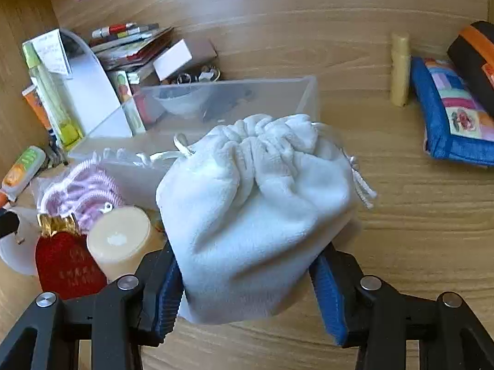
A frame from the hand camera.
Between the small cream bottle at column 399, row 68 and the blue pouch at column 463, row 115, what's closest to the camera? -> The blue pouch
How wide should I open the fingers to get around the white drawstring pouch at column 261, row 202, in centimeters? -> 6.3 cm
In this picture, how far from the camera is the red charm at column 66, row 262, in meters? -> 0.204 m
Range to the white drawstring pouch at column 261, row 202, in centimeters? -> 8.5 cm
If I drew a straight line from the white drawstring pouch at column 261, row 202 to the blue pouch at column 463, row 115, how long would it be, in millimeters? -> 252 mm
